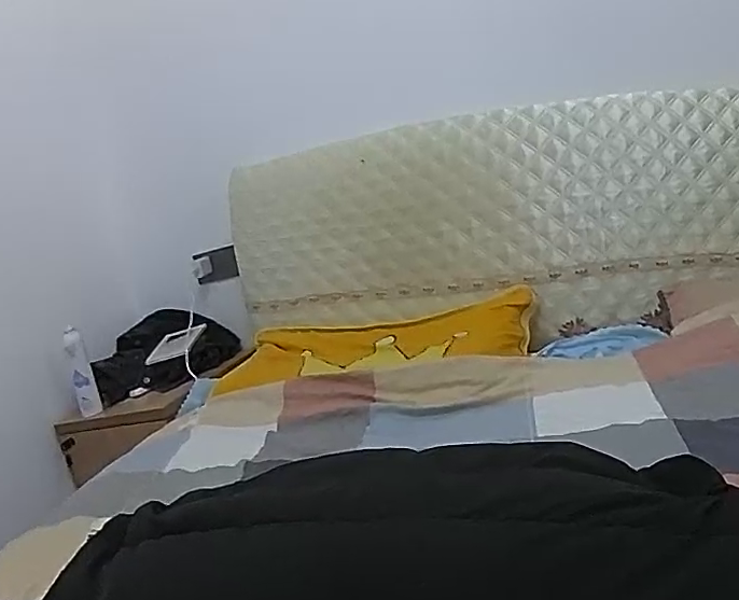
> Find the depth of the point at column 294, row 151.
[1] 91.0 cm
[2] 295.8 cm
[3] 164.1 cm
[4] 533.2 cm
[3] 164.1 cm
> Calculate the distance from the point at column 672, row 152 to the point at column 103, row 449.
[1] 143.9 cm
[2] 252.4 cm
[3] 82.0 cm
[1] 143.9 cm
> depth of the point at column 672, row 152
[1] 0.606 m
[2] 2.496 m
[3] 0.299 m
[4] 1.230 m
[4] 1.230 m
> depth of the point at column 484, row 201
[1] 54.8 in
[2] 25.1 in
[1] 54.8 in
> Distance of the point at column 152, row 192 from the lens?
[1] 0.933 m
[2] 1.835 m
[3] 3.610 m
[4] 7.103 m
[2] 1.835 m
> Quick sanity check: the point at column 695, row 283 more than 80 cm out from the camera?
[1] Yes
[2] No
[1] Yes
